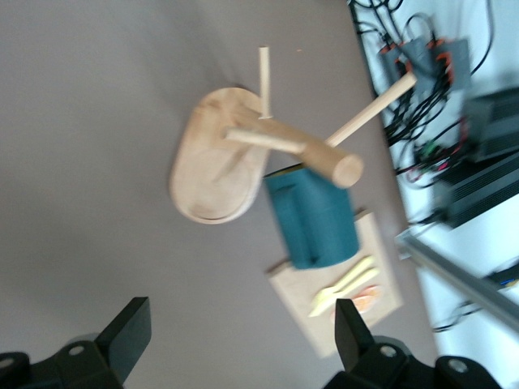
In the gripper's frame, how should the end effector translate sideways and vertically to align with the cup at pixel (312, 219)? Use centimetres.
Move 5.5 cm to the right and 3.3 cm up.

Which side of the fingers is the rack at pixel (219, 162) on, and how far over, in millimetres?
Probably 56 mm to the left.

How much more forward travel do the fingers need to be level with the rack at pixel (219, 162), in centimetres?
About 32.7 cm.

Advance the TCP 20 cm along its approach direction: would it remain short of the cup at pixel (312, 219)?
No.

